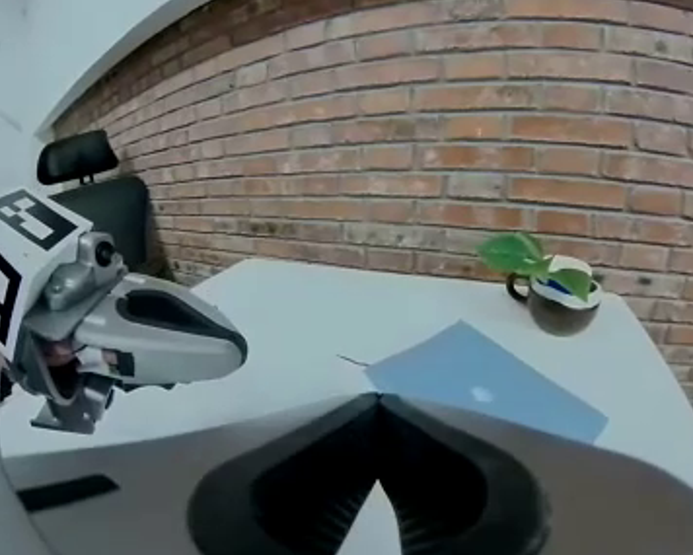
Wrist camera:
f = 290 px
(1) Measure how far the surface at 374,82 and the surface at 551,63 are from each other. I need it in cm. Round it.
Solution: 35 centimetres.
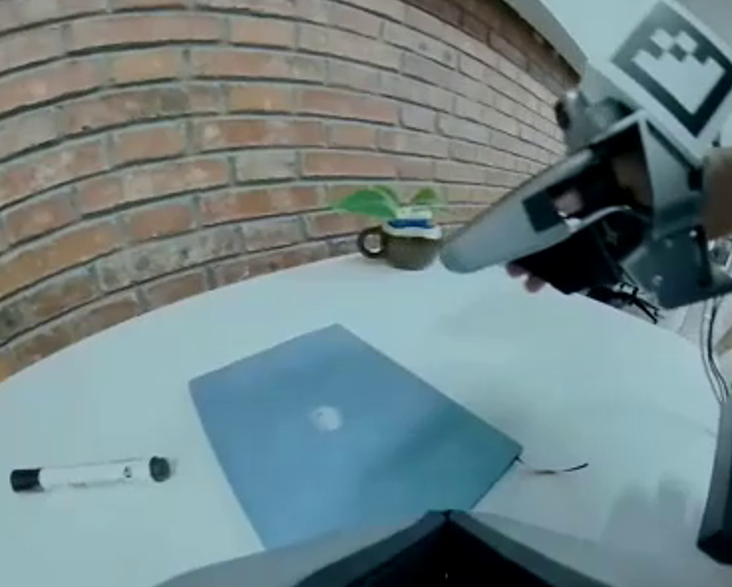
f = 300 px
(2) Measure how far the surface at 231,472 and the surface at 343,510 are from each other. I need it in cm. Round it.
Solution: 7 centimetres.
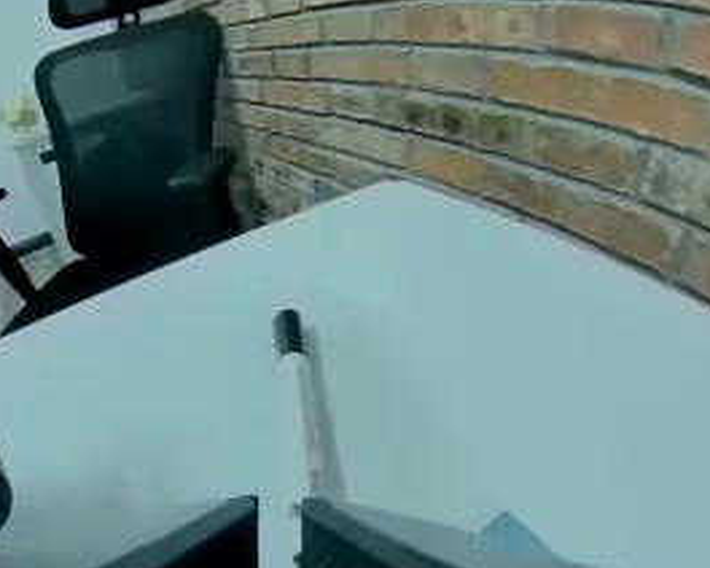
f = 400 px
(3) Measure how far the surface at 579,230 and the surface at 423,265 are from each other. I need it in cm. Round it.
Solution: 23 centimetres.
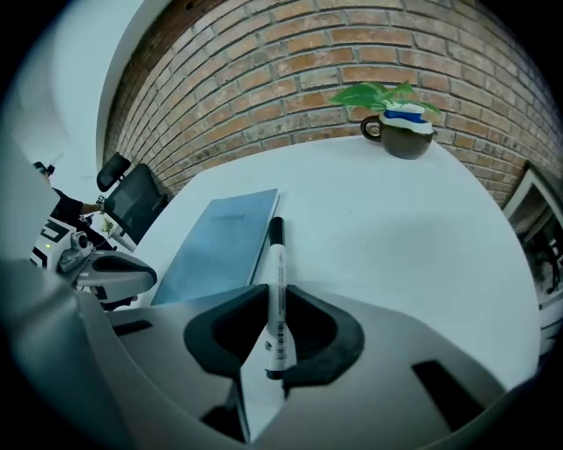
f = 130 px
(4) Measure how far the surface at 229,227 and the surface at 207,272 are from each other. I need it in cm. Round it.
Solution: 7 centimetres.
